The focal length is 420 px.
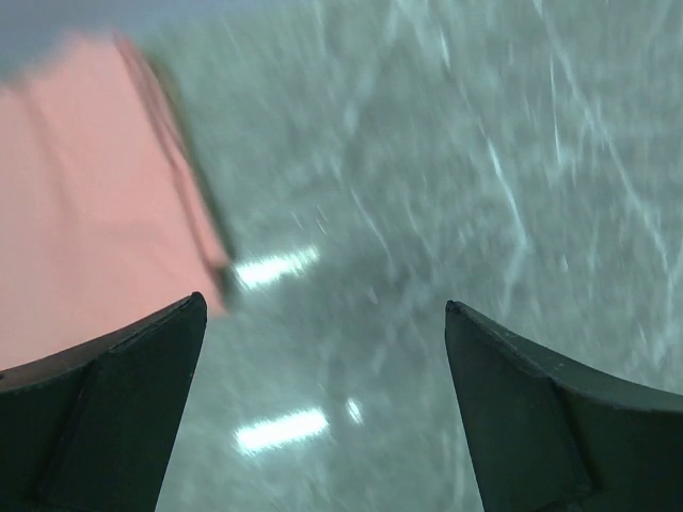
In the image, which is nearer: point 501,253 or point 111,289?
point 111,289

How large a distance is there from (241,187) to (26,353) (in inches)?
8.66

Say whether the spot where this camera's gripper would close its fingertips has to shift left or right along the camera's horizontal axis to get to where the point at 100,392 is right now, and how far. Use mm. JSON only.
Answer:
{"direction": "left", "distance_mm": 43}

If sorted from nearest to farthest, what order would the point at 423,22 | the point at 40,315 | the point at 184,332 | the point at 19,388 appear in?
the point at 19,388 → the point at 184,332 → the point at 40,315 → the point at 423,22

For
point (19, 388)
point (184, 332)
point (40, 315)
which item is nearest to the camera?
point (19, 388)

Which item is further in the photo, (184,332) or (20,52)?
(20,52)

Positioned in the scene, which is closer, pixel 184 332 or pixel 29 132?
pixel 184 332

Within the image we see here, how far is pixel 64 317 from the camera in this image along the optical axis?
33.6cm

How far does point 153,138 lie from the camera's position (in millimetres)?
339

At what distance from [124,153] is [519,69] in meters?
0.353

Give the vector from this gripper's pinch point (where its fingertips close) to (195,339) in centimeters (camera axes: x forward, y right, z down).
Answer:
(-1.1, -4.2, 0.9)

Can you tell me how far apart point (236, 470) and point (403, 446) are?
5.84 inches

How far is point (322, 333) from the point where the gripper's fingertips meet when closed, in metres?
0.223

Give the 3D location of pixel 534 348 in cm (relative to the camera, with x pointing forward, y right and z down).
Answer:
(10.0, 4.7, 2.1)

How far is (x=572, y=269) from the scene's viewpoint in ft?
1.240

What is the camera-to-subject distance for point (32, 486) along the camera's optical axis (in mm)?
71

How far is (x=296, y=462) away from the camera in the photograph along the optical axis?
0.364m

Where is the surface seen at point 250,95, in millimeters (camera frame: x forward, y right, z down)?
(368, -79, -144)

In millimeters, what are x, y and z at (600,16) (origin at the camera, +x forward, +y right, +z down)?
(383, 242, -225)

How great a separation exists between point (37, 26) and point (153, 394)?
14.51 inches

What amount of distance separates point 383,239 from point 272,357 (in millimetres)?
142

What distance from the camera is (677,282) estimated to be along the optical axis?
382 millimetres

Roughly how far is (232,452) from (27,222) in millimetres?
256

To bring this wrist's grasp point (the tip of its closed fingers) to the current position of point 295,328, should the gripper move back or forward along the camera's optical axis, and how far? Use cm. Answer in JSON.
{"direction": "forward", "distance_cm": 21.7}

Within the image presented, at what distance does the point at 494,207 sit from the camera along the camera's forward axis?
1.233ft

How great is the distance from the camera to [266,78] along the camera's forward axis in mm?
368

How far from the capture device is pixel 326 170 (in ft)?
1.212
